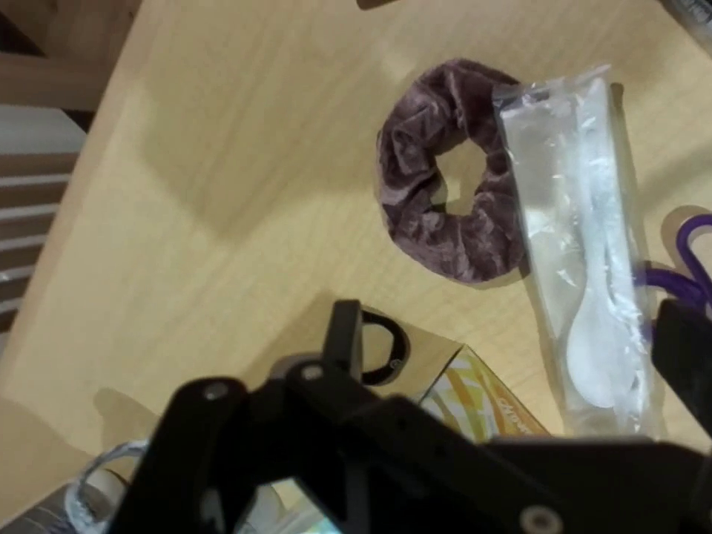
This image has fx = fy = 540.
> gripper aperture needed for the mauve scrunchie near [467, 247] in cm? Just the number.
7
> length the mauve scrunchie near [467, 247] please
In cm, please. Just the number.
11
